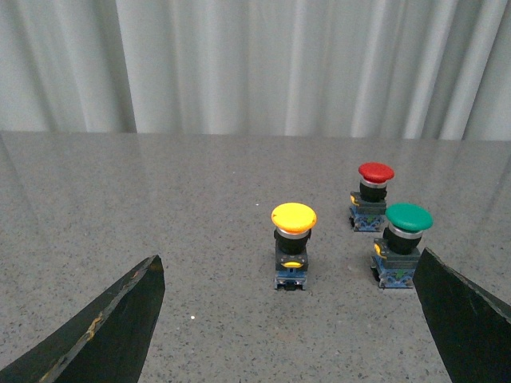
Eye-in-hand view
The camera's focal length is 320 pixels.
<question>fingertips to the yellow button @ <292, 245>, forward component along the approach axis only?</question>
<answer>13.5 centimetres</answer>
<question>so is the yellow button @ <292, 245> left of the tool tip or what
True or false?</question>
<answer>false</answer>
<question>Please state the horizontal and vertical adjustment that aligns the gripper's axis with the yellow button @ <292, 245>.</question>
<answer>right by 2.2 centimetres, down by 10.5 centimetres</answer>
